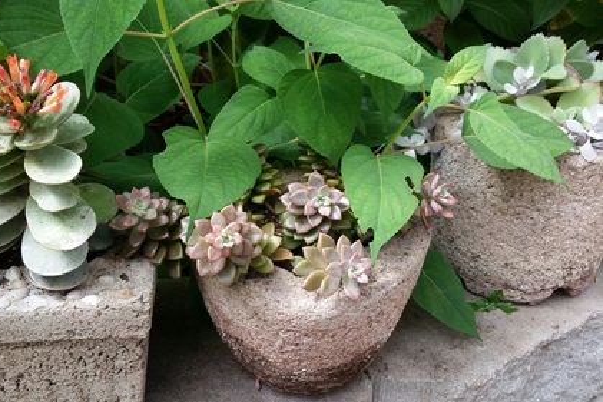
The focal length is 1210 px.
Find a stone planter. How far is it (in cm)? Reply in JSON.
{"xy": [312, 322], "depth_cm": 101.2}
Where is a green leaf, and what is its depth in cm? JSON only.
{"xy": [381, 192], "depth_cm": 100.9}
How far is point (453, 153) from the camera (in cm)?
118.9
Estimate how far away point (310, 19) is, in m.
1.006
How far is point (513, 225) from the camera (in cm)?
117.6
